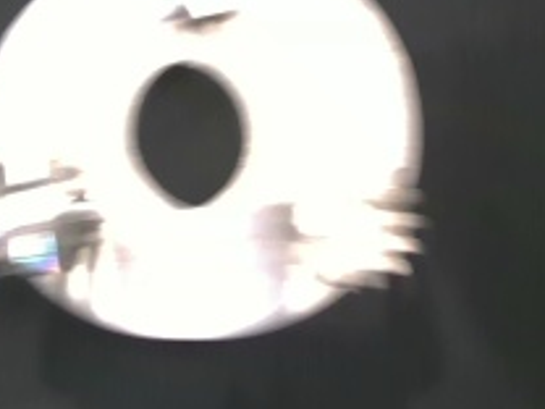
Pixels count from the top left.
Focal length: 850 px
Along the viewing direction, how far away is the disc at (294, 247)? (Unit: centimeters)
Approximately 28 cm.
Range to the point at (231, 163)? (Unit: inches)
Approximately 11 in.
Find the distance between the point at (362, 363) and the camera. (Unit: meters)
Approximately 0.29 m.
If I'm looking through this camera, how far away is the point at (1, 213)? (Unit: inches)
Approximately 11 in.
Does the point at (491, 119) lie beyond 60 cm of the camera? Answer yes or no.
No.
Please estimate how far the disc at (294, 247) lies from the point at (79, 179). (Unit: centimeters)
Approximately 7 cm.
